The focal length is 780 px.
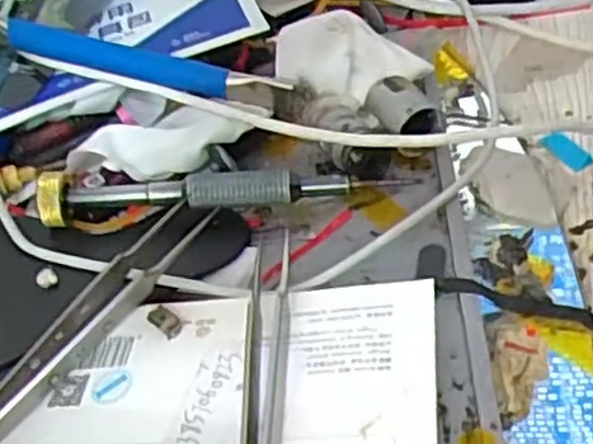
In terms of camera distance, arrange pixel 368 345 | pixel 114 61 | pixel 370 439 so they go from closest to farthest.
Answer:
1. pixel 370 439
2. pixel 368 345
3. pixel 114 61

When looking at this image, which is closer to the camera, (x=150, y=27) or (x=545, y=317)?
(x=545, y=317)

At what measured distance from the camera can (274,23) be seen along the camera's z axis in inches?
13.13

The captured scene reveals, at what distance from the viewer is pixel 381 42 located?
11.58 inches

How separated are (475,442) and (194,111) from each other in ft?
0.52

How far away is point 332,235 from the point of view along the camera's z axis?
253mm

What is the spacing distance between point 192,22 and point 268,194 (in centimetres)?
9.7

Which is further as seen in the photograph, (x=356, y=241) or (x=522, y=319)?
(x=356, y=241)

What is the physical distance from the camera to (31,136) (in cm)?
31.8

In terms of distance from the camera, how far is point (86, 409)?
21.4 cm

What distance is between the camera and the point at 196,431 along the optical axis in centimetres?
20.0

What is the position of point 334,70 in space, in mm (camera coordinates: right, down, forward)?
(15, -59, 305)

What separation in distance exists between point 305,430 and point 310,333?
31mm

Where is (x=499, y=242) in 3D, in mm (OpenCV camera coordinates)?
(63, 6, 237)

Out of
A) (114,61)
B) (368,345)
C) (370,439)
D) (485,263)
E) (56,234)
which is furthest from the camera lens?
(114,61)

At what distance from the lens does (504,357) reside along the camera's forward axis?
8.15 inches

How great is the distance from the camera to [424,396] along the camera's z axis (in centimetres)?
19.2

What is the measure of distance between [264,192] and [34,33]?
0.11m

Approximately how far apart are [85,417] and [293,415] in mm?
59

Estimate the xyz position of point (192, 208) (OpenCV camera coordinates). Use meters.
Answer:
(-0.034, -0.004, 0.260)

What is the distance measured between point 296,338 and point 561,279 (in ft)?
0.26

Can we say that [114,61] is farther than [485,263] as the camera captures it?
Yes

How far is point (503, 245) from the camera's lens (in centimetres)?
23.6
